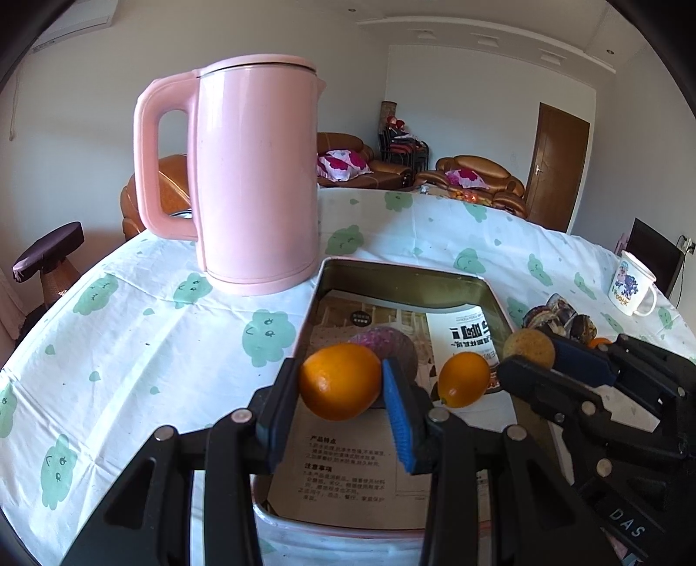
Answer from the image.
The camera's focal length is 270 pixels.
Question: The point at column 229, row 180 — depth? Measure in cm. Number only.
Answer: 20.0

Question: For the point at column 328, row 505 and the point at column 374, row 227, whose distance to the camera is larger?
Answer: point at column 374, row 227

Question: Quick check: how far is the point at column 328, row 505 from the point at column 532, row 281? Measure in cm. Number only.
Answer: 39.1

